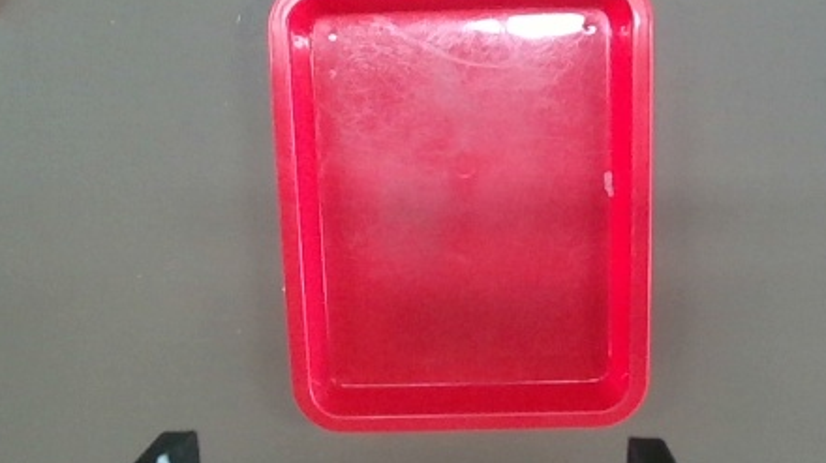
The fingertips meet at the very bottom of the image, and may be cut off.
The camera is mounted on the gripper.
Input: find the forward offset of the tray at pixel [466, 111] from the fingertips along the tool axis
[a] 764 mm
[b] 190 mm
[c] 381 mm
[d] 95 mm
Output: [c]
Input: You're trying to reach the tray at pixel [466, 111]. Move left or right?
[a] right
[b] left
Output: [a]
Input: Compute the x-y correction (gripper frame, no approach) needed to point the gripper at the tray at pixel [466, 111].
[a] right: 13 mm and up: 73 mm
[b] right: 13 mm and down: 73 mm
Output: [a]
